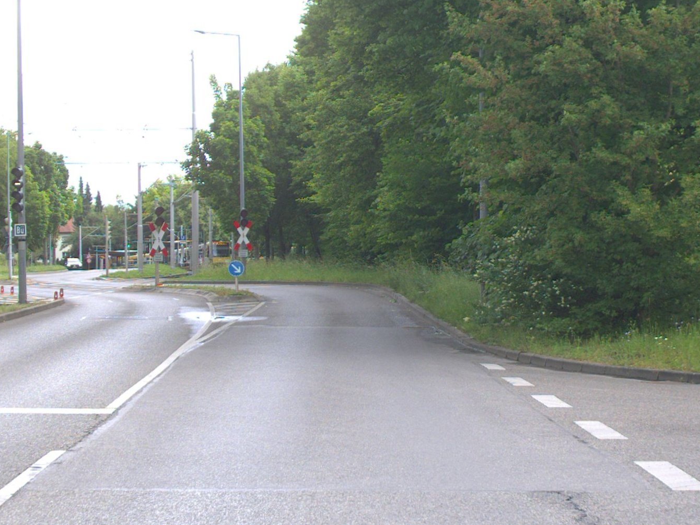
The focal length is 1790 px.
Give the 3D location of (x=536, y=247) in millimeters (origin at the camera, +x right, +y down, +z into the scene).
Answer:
(2792, -220, 26718)

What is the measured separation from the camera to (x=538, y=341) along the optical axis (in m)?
25.9

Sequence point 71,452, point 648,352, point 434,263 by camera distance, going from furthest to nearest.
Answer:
point 434,263 → point 648,352 → point 71,452

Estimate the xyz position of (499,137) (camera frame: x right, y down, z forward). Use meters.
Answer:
(2.54, -2.11, 30.49)

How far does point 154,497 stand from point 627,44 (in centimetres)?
1629

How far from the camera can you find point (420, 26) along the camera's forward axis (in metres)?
31.3

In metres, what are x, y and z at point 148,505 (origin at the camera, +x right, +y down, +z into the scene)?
(-1.19, 1.42, 10.54)

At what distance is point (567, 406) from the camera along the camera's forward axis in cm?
1750

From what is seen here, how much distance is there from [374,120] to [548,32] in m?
29.2

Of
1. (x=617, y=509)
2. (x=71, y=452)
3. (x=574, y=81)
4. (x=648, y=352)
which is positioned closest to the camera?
(x=617, y=509)

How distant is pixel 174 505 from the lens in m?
10.6

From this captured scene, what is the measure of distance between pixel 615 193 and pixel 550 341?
2344 millimetres

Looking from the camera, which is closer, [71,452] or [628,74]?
[71,452]

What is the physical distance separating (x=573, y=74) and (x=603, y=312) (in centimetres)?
353

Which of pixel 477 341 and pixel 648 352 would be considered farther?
pixel 477 341

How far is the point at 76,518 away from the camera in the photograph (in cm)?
1007

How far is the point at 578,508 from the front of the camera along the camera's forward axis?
10.5m

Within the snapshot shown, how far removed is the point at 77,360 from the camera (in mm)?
23535

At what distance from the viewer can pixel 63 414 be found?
647 inches

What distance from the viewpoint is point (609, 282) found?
26.0m

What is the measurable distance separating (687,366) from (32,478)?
1200 cm

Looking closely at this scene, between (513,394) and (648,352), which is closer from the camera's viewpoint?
(513,394)

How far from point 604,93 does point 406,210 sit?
2685 cm
